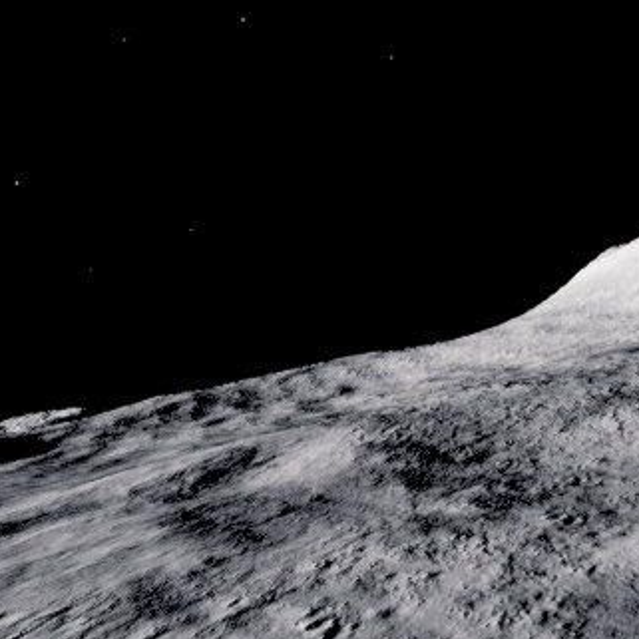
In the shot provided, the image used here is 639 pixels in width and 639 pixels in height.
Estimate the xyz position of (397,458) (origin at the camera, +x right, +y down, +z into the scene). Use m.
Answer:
(5.68, 10.46, 45.21)

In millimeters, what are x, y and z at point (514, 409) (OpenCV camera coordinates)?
(17657, 8520, 56646)

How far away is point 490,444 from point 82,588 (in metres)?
29.5

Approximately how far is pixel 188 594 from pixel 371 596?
7.79 m

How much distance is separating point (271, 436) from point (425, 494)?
4460cm

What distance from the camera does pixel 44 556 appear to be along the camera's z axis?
33.5 m

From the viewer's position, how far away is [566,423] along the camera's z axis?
4747 centimetres

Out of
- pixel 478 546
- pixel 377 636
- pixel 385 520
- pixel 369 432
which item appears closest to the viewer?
pixel 377 636

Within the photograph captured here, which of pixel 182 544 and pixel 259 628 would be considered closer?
pixel 259 628

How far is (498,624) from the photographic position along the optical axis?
1342 cm

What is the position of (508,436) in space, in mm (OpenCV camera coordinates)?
(14065, 9032, 46156)

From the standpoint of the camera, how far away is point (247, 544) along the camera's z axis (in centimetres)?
2796

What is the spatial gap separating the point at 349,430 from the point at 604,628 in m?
52.1

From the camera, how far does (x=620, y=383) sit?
193 ft

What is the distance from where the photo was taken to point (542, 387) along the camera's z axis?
67136 mm

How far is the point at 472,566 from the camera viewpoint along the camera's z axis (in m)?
18.5

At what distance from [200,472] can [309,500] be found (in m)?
25.0

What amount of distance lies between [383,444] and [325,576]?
3158cm

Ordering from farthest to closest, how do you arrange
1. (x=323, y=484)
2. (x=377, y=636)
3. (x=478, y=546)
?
(x=323, y=484), (x=478, y=546), (x=377, y=636)

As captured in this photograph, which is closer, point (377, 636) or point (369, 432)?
point (377, 636)

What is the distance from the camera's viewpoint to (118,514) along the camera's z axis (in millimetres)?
45068

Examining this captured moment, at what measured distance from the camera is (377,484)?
38.6m

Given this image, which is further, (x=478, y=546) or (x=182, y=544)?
(x=182, y=544)
